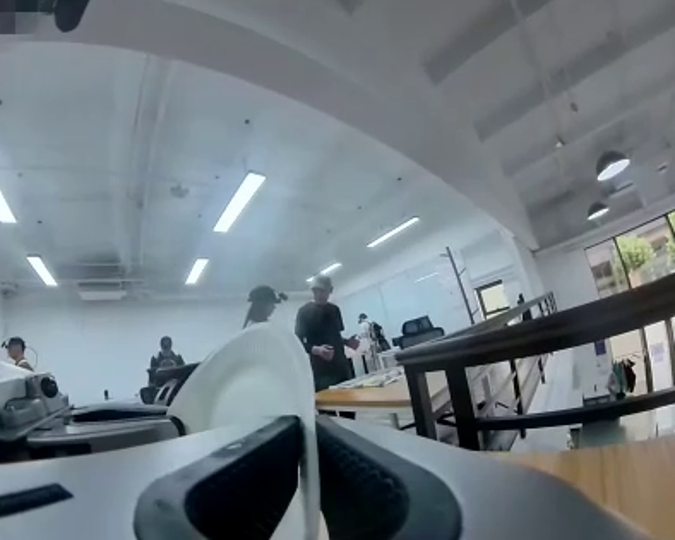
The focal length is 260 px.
- From where the camera is, is point x=244, y=285 the more distant one compared to point x=113, y=127? Return a boolean.
- true
- What distance separates point x=293, y=216 from the camera in feet?
- approx. 16.2 ft
- How far does the camera sit from point x=206, y=330 in feet?
- approx. 17.8 ft
- Is point x=331, y=95 located more distant from the camera compared to point x=293, y=192? Return a boolean.
- false
- Looking at this photo, what's the depth of point x=120, y=256 in feet?
- approx. 12.8 ft
- Could you work out the distance between point x=206, y=330 and point x=244, y=285 in feet?
- approx. 4.8 ft
- Based on this photo, what's the distance between point x=331, y=95 and point x=120, y=256 in feet?
- approx. 16.1 ft
